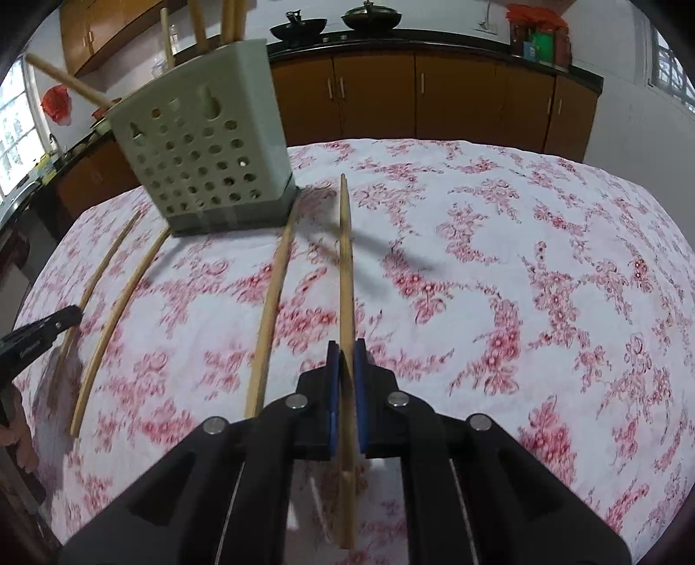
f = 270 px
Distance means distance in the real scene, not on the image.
how far the spot at (504, 114) from the spot at (438, 142)
Tell me briefly.

Looks like 122.9 cm.

Which is the more distant of the spot at (151, 224) and the spot at (408, 250)? Tell me briefly.

The spot at (151, 224) is the farther one.

I want to know how far the spot at (477, 132) is from the spot at (529, 254). Tell me briefly.

Close to 134.7 cm.

Tell me the distance between the spot at (151, 224) and the spot at (352, 302). Tell me briefly.

Around 26.1 cm.

Could you check which is nearer to the camera, the spot at (438, 142) or the spot at (477, 132)? Tell me briefly.

I'd say the spot at (438, 142).

The spot at (504, 114) or the spot at (352, 302), which one's closer? Tell me briefly.

The spot at (352, 302), by the look of it.

